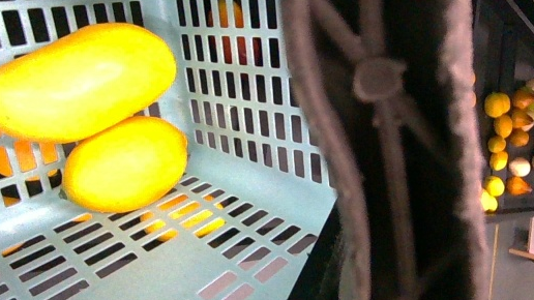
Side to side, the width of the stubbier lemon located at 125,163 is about 0.059 m.
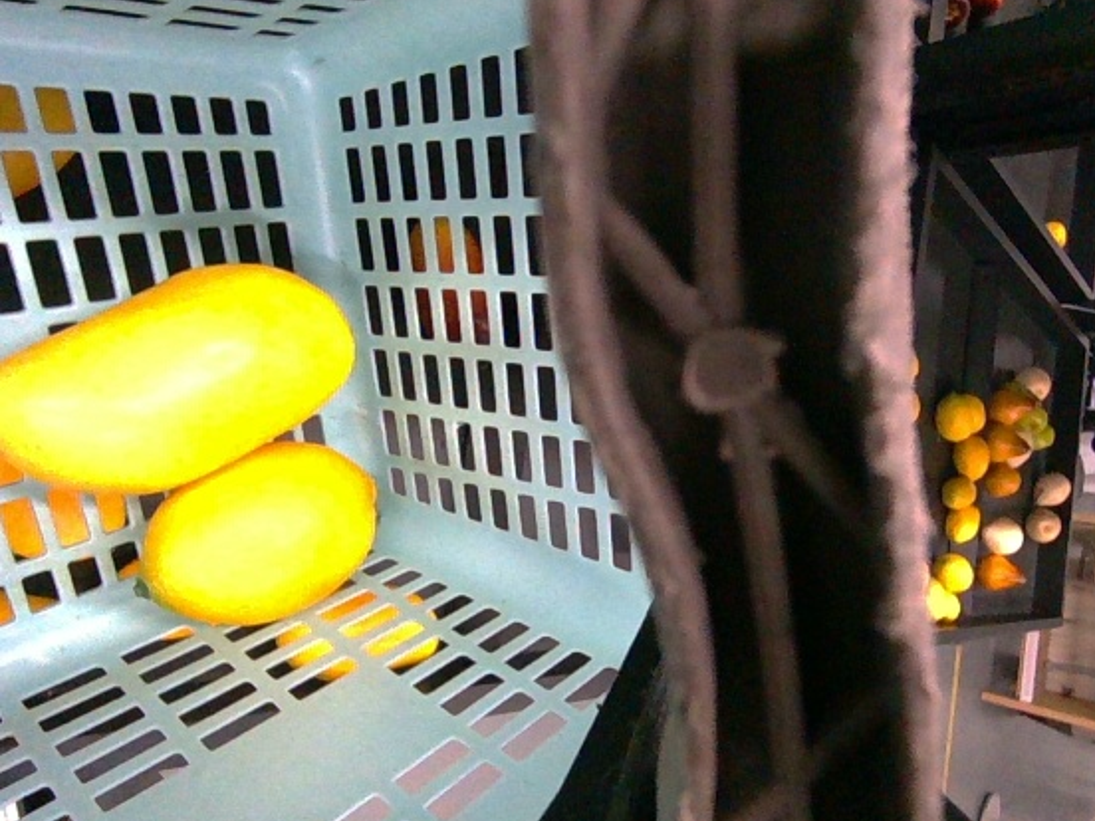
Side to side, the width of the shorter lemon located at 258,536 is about 0.060 m.
